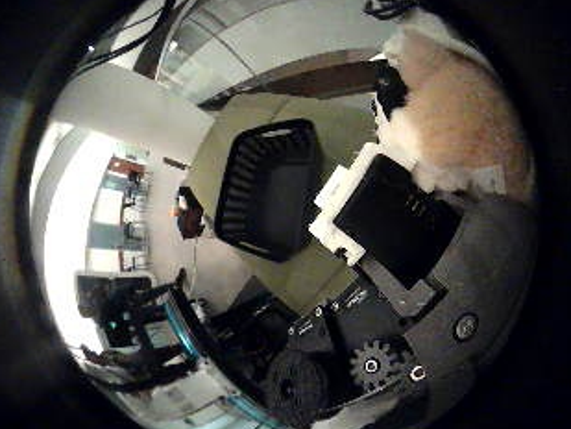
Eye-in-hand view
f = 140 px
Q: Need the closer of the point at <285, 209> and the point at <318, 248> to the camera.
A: Of the point at <285, 209> and the point at <318, 248>, the shallower in depth is the point at <318, 248>.
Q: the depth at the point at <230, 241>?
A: Relative to the camera, the point at <230, 241> sits at a depth of 16.1 inches.
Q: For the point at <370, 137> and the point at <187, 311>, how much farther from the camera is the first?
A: Depth-wise, the point at <370, 137> exceeds the point at <187, 311> by 2.7 inches.
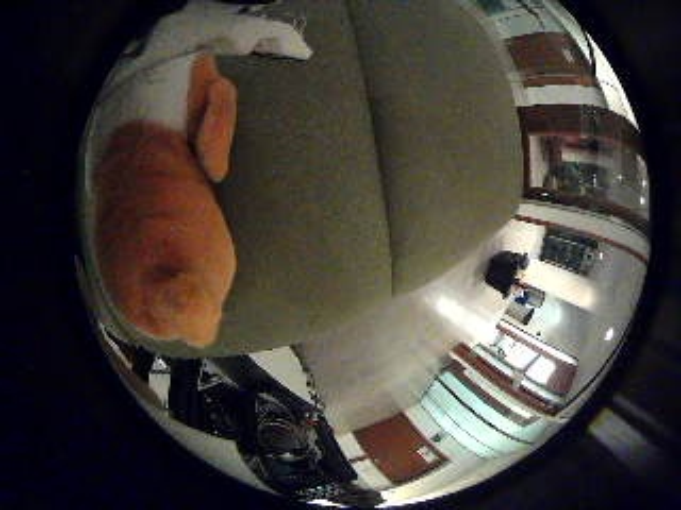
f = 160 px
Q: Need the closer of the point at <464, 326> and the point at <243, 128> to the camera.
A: Of the point at <464, 326> and the point at <243, 128>, the shallower in depth is the point at <243, 128>.
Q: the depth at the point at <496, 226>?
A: Relative to the camera, the point at <496, 226> sits at a depth of 11.8 inches.
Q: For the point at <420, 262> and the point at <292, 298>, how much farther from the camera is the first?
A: Depth-wise, the point at <420, 262> exceeds the point at <292, 298> by 2.5 inches.
